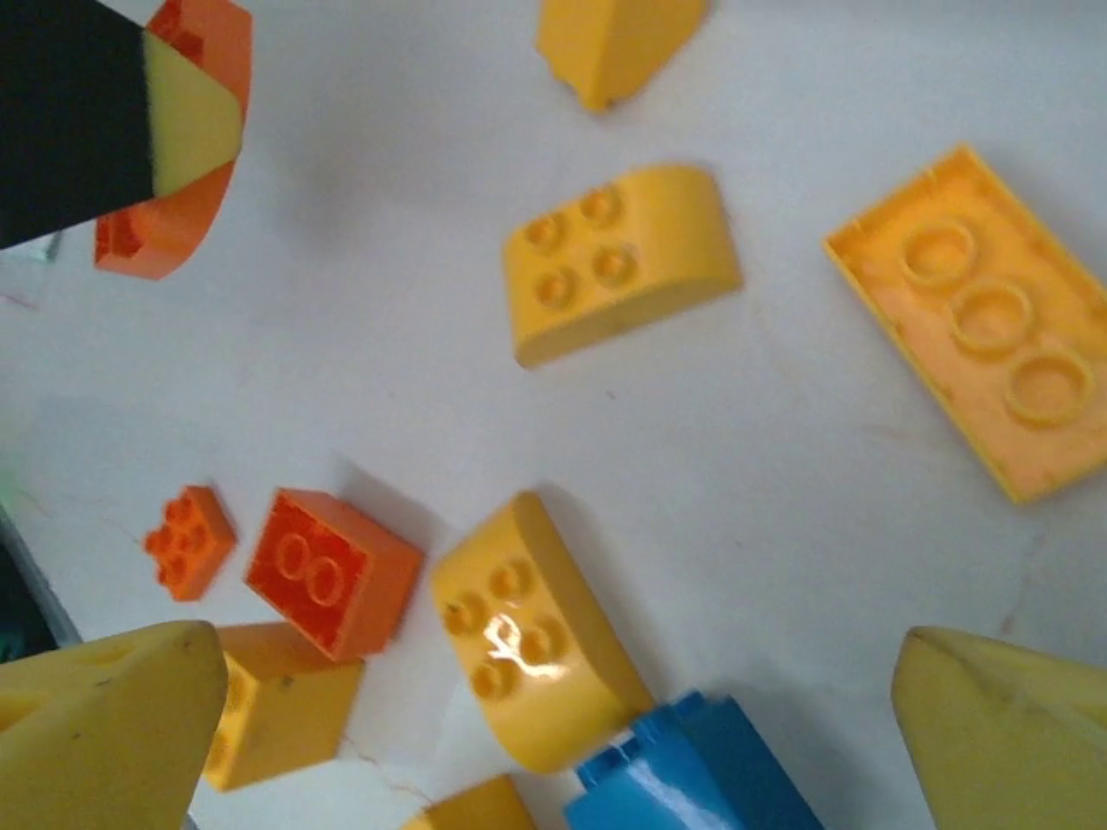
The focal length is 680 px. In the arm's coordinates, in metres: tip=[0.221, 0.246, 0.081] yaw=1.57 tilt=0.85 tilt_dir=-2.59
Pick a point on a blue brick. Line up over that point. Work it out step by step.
Blue brick: pixel (697, 768)
Going straight down, the gripper lands at: (718, 625)
Gap right in the image ≈ 0.005 m (measured parallel to the ground, though from here the point appears left of the landing spot)
Gap up in the image ≈ -0.022 m
Image right, in the arm's axes = (cos(yaw), sin(yaw)) = (cos(1.57), sin(1.57)) = (0.001, 1.000)
Image up, in the arm's axes = (-sin(yaw), cos(yaw)) = (-1.000, 0.001)
Move = gap right * image right + gap up * image up = 0.005 * (0.001, 1.000) + (-0.022) * (-1.000, 0.001) = (0.022, 0.005) m
Goal = tip + move = (0.221, 0.246) + (0.022, 0.005) = (0.243, 0.251) m
Distance to move = sqrt(0.022^2 + 0.005^2) = 0.023 m
Lined up to begin with (within 0.02 m)? 0.023 >= 0.02, so no
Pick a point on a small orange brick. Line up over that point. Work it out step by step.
Small orange brick: pixel (194, 540)
Going straight down, the gripper lands at: (718, 625)
Gap right in the image ≈ -0.188 m
Gap up in the image ≈ 0.022 m
Image right, in the arm's axes = (cos(yaw), sin(yaw)) = (cos(1.57), sin(1.57)) = (0.001, 1.000)
Image up, in the arm's axes = (-sin(yaw), cos(yaw)) = (-1.000, 0.001)
Move = gap right * image right + gap up * image up = -0.188 * (0.001, 1.000) + 0.022 * (-1.000, 0.001) = (-0.022, -0.188) m
Goal = tip + move = (0.221, 0.246) + (-0.022, -0.188) = (0.199, 0.058) m
Distance to move = sqrt((-0.022)^2 + (-0.188)^2) = 0.189 m
Lined up to begin with (within 0.02 m)? 0.189 >= 0.02, so no
